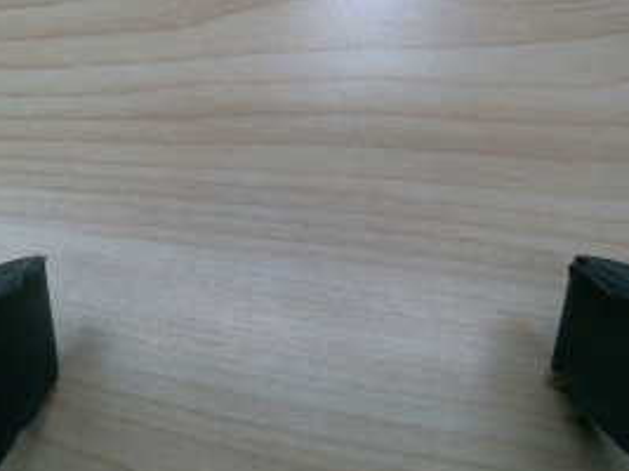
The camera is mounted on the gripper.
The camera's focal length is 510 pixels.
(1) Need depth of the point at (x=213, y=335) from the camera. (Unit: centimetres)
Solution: 9.8 centimetres from the camera.
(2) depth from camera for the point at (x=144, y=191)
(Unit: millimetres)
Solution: Looks like 112 millimetres.
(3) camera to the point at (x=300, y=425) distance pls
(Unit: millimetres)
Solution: 92 millimetres from the camera.
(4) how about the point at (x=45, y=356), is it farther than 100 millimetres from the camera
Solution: No.
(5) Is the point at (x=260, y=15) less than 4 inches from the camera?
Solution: No.
